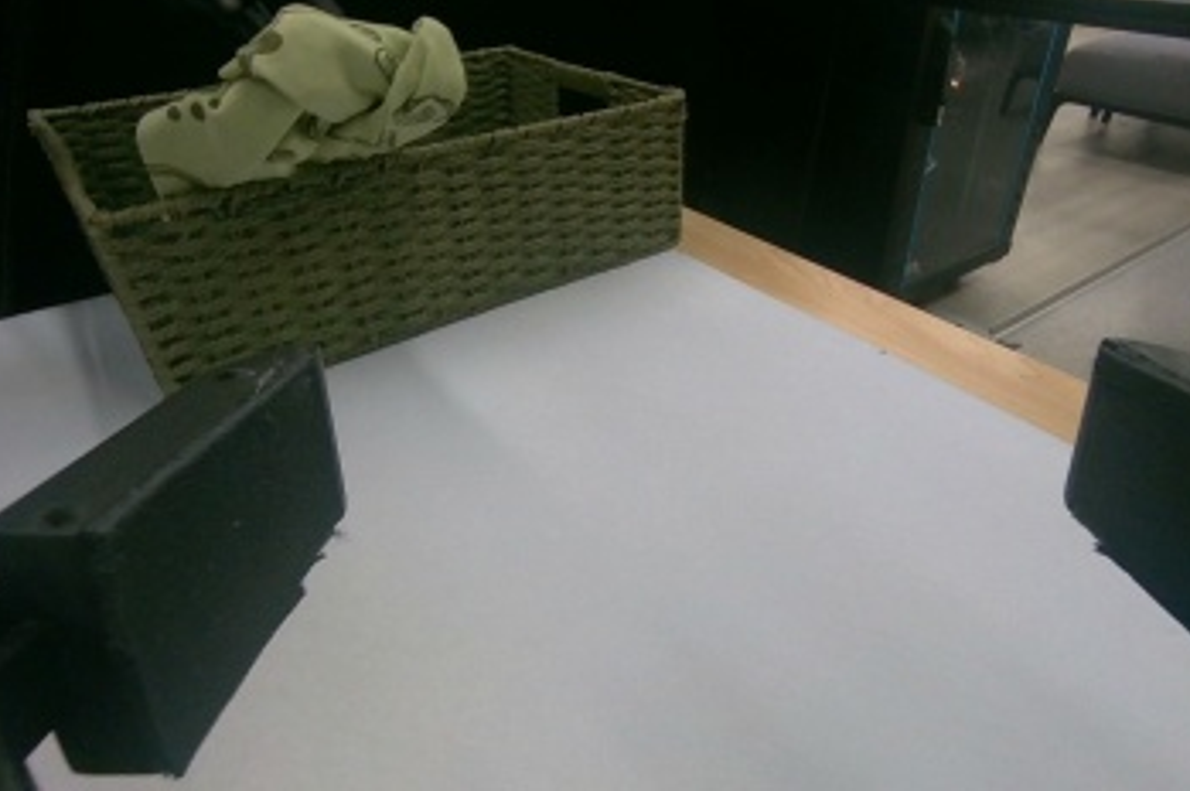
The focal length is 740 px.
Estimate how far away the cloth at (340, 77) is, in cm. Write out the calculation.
Actual size ≈ 15.3 cm
Edges: (138, 126), (457, 49)
Size in pixels = √((457 - 138)² + (126 - 49)²) = 328 px
Distance from the camera = focal length × actual size / size in pixels = 740 × 15.3 / 328 = 34.5 cm
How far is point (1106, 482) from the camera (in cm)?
8.8
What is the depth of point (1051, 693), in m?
0.27
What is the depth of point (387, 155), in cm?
42.1
